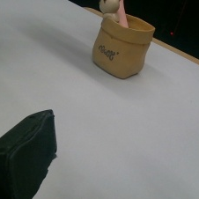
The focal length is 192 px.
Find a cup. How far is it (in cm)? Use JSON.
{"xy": [121, 46], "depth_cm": 26.6}
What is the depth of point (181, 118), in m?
0.251
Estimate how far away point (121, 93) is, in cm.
26.5
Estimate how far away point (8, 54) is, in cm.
28.0
